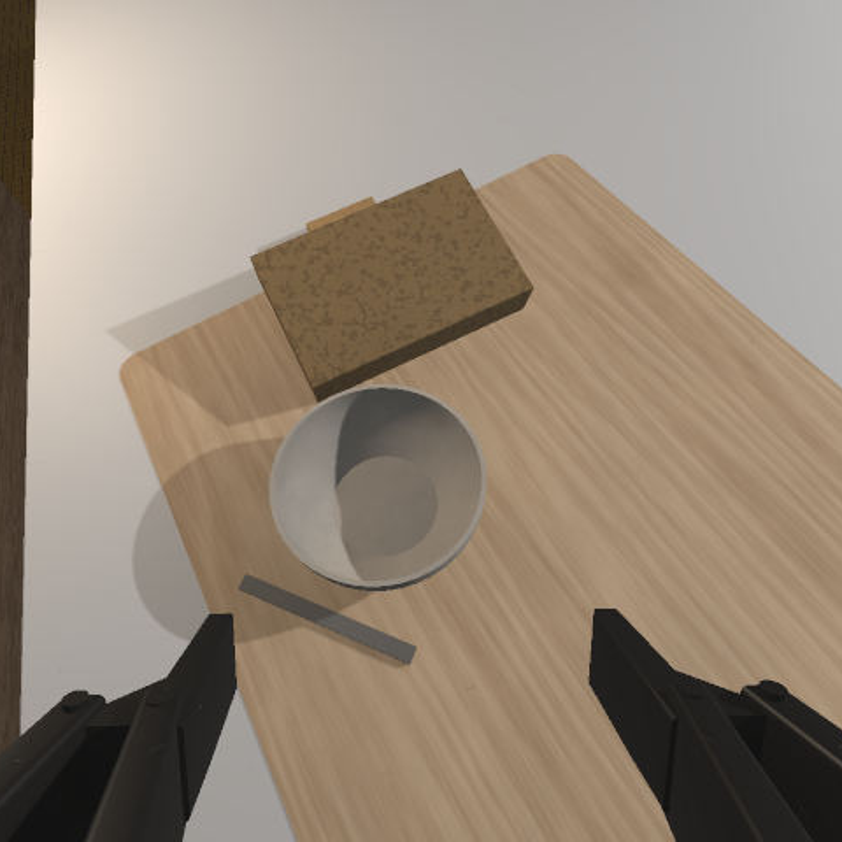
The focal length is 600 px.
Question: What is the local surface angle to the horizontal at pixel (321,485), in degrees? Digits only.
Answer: 37

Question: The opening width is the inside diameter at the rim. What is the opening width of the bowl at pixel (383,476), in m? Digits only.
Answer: 0.10

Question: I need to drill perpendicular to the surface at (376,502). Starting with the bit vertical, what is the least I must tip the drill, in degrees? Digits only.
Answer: 0

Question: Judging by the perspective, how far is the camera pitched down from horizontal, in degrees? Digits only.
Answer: 61

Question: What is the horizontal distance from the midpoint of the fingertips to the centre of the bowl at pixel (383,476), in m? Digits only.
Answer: 0.10

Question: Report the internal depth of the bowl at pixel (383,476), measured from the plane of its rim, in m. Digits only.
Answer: 0.04

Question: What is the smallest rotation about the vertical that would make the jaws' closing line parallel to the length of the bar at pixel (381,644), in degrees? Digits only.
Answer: 24

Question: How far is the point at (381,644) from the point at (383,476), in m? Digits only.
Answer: 0.09

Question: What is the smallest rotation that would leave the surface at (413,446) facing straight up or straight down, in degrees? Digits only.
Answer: 37

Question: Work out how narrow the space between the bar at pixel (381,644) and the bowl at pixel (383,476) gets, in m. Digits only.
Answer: 0.02

